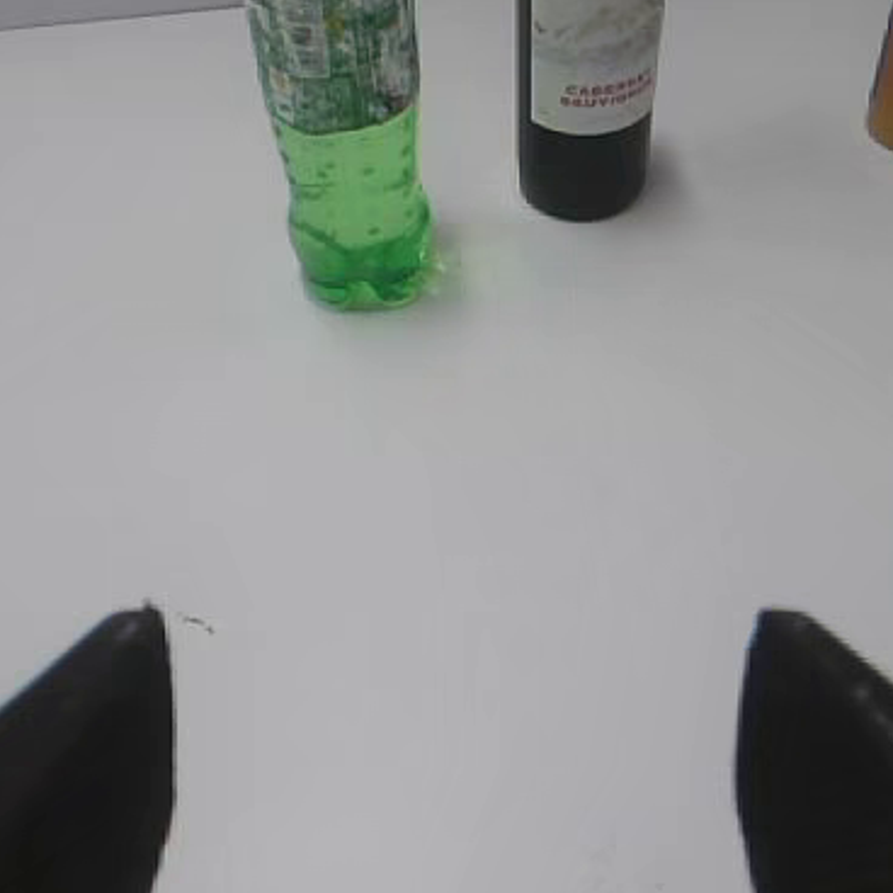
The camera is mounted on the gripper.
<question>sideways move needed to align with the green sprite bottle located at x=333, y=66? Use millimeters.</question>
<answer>Best guess: 38 millimeters to the left.</answer>
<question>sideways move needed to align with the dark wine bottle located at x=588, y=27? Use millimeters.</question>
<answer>Best guess: 57 millimeters to the right.</answer>
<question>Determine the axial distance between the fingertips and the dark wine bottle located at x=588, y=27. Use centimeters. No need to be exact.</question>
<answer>Roughly 38 centimeters ahead of the tips.</answer>
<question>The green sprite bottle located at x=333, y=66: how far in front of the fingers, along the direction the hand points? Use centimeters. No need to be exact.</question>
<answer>Around 33 centimeters forward.</answer>
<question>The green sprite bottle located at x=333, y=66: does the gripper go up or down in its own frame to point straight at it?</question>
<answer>Go up.</answer>
